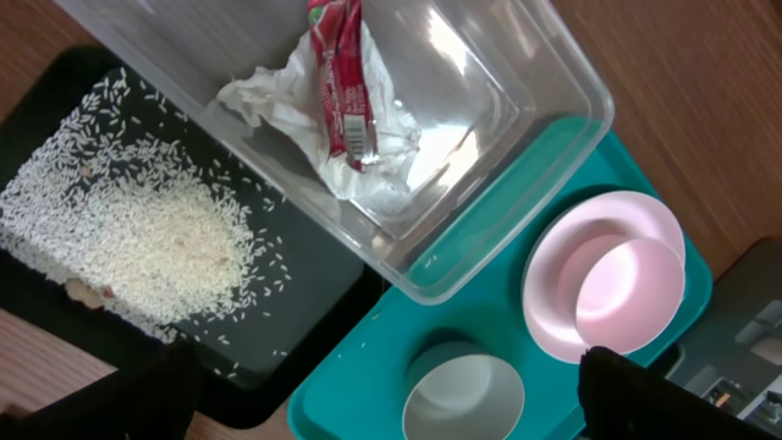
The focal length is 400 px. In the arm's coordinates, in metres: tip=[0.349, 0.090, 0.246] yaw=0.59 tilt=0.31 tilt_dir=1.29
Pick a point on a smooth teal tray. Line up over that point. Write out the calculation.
Smooth teal tray: pixel (346, 405)
Spot straight below the gripper: (324, 192)
Offset right in the image ≈ 0.016 m
Offset up in the image ≈ -0.222 m
Image right, in the arm's axes = (cos(yaw), sin(yaw)) = (cos(0.59), sin(0.59)) = (0.831, 0.556)
Image up, in the arm's axes = (-sin(yaw), cos(yaw)) = (-0.556, 0.831)
Move = offset right * image right + offset up * image up = 0.016 * (0.831, 0.556) + (-0.222) * (-0.556, 0.831) = (0.137, -0.176) m
Goal = tip + move = (0.349, 0.090) + (0.137, -0.176) = (0.486, -0.086) m
Distance to move = sqrt(0.137^2 + (-0.176)^2) = 0.223 m
Lined up before the move (within 0.02 m)? 0.223 >= 0.02, so no
